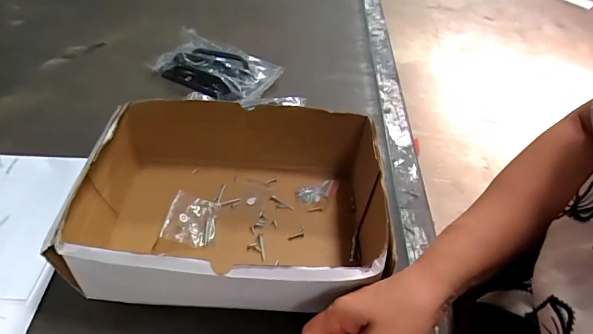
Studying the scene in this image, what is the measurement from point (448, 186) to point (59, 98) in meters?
1.481

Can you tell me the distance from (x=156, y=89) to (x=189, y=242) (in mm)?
304

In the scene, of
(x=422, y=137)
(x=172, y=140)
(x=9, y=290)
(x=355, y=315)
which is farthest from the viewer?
(x=422, y=137)

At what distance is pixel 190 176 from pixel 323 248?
0.191 meters

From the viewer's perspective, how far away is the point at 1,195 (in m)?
0.473

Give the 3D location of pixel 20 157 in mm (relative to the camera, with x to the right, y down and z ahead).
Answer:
(-349, -12, 509)

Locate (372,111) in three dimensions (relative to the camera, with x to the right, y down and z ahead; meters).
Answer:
(0.123, -0.089, 0.649)

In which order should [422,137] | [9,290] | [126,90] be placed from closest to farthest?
1. [9,290]
2. [126,90]
3. [422,137]

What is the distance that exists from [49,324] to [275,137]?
0.303 metres

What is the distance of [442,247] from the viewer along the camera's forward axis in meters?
0.328

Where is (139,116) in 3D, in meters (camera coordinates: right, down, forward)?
(-0.179, -0.058, 0.459)

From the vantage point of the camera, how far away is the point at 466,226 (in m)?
0.337

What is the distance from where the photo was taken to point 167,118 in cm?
47.1

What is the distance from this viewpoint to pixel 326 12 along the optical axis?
1.135 m

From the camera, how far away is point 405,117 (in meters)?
0.658

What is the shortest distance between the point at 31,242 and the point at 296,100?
379mm

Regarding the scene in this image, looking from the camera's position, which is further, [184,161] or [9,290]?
[184,161]

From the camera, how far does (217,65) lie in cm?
66.2

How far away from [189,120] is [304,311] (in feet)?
0.824

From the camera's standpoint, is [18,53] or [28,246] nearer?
[28,246]

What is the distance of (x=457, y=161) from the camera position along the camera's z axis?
1.795 metres

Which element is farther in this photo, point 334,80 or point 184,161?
point 334,80

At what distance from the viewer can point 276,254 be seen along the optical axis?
1.469ft
